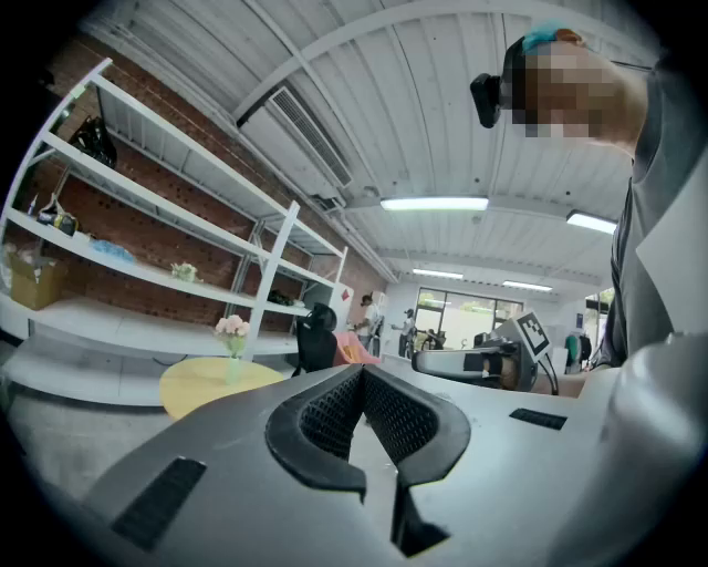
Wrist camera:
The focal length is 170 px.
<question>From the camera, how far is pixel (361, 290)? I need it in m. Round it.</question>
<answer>4.28 meters</answer>
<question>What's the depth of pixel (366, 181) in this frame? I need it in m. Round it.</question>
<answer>2.09 meters</answer>
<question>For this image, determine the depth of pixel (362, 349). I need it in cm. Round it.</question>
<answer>232 centimeters</answer>
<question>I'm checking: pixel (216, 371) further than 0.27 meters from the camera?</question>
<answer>yes</answer>
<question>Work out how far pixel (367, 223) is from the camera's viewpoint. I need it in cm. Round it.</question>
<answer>316 centimeters</answer>
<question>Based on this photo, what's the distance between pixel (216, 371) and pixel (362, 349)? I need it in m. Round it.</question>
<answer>1.95 meters</answer>
